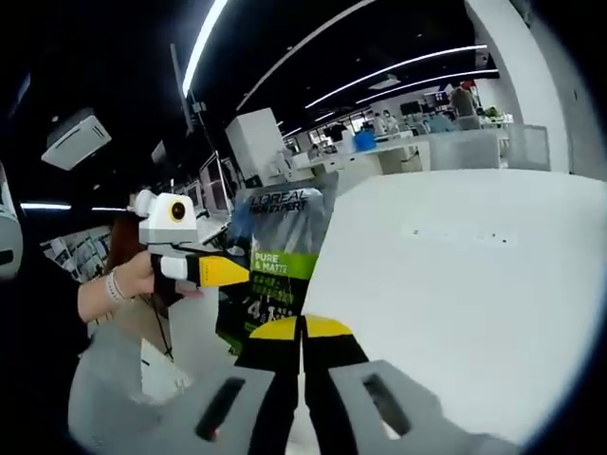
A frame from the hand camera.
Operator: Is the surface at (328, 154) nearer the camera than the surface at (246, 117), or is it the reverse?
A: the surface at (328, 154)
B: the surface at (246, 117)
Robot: A
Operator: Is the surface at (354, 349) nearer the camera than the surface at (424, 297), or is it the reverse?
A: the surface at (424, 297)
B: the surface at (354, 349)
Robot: B
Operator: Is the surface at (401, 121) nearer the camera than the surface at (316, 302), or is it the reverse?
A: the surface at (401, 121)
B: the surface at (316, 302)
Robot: B
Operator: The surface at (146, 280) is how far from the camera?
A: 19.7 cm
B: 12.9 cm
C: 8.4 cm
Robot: A
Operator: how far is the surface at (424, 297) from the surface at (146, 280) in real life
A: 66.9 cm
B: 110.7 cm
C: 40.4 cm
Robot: C
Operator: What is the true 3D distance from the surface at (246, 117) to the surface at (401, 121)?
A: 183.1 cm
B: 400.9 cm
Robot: B
